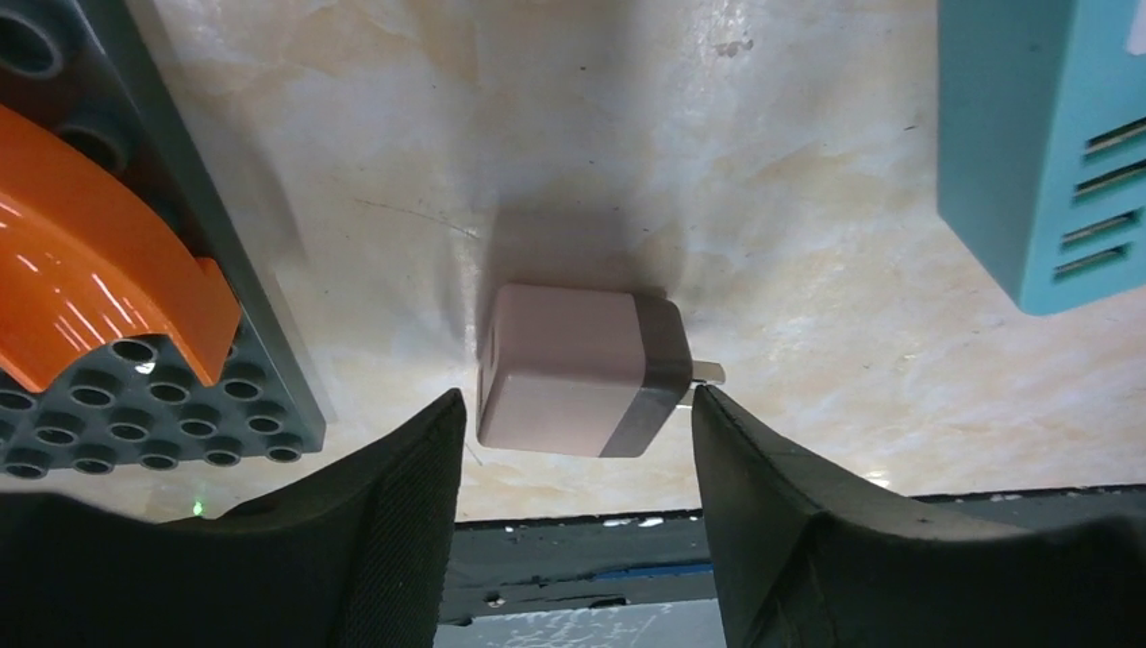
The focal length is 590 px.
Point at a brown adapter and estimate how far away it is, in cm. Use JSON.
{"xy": [587, 378], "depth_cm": 12.6}
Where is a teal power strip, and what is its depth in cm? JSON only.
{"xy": [1039, 57], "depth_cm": 7.8}
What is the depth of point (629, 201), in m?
0.123
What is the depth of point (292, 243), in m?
0.121
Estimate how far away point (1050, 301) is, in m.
0.116
